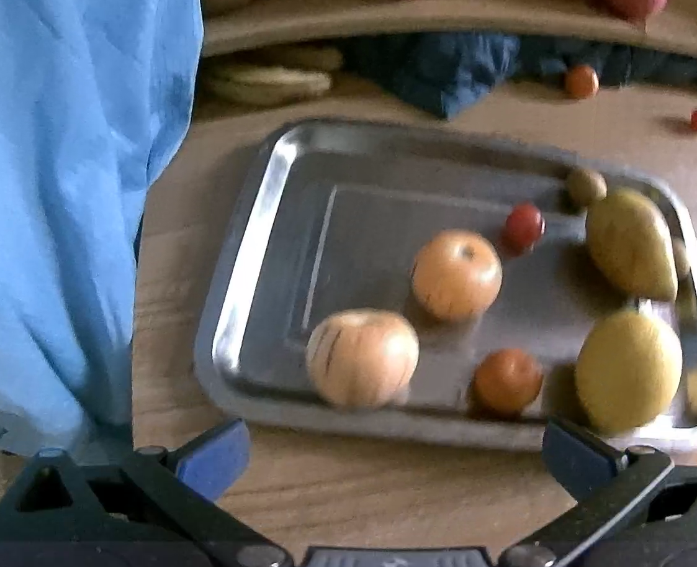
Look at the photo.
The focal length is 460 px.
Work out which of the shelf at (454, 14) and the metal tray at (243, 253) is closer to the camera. metal tray
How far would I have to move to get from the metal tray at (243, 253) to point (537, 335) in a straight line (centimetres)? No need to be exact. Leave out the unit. 16
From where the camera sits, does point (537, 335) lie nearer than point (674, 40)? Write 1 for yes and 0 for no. 1
